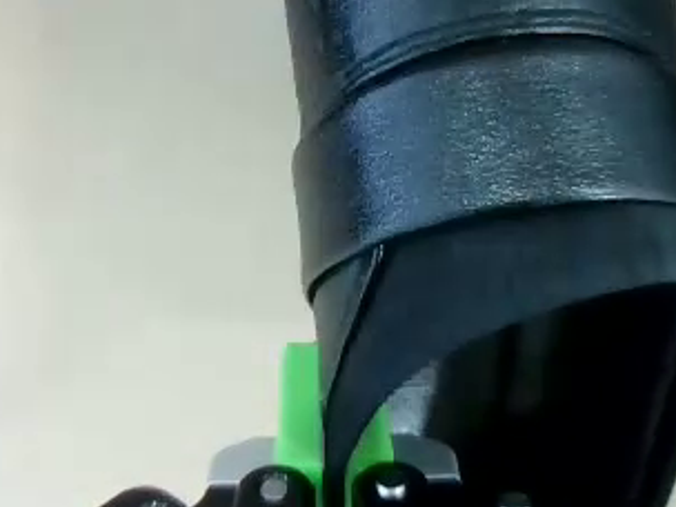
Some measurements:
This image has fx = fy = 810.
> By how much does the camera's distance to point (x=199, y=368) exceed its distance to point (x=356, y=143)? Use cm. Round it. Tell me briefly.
It's 20 cm deeper.
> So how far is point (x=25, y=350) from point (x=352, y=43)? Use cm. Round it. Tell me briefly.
They're about 25 cm apart.
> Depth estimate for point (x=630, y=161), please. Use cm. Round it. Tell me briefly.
Depth: 10 cm.
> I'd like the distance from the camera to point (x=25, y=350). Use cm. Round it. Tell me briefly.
The camera is 32 cm from point (x=25, y=350).
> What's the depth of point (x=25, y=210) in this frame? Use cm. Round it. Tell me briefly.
I'd say 28 cm.
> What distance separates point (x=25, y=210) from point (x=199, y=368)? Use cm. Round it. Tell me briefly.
9 cm
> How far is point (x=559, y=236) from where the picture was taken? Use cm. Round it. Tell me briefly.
The depth is 10 cm.
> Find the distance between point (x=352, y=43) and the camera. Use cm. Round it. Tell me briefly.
Roughly 11 cm.
